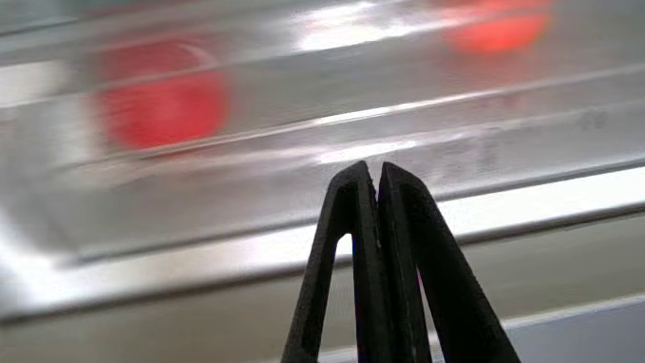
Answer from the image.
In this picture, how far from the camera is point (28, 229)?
352 mm.
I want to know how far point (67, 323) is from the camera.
Around 376 mm.
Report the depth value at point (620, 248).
373 mm from the camera.
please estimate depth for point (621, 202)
Maybe 380 mm.
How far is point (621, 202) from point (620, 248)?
Roughly 29 mm.
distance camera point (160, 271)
Depth: 372 mm.
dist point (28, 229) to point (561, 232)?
Straight line: 322 mm.
